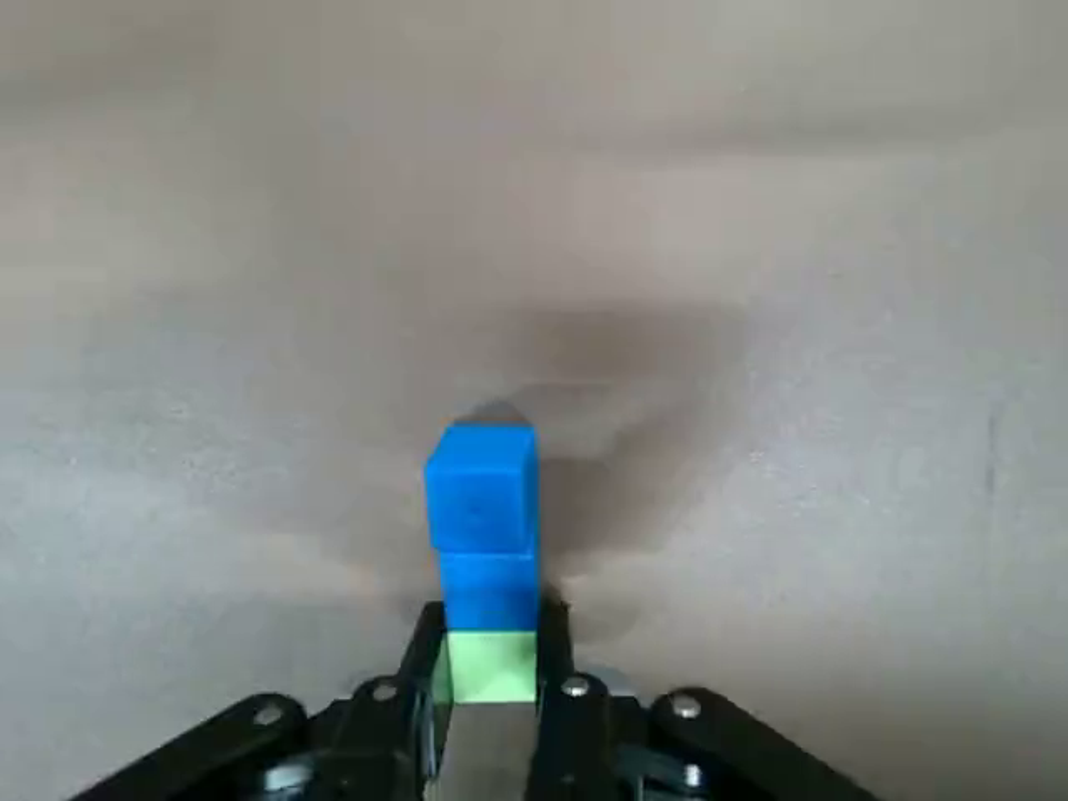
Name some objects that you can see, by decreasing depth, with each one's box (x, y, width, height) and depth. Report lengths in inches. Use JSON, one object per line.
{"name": "blue cube", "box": [441, 549, 100, 82], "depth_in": 5.3}
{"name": "blue cube", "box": [426, 422, 113, 132], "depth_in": 4.7}

